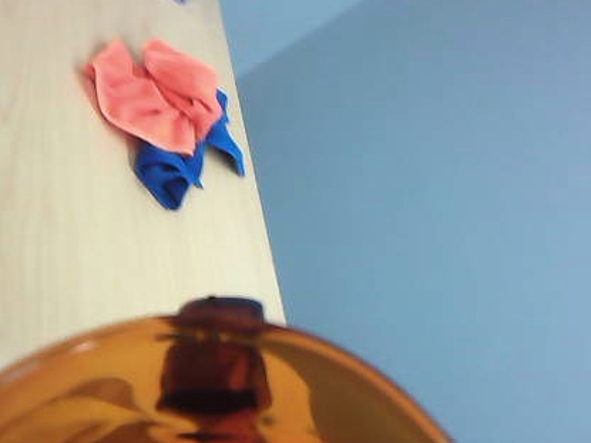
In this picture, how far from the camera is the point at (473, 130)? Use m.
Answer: 2.01
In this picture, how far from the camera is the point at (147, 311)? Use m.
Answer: 0.52
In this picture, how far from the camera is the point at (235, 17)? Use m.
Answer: 2.42
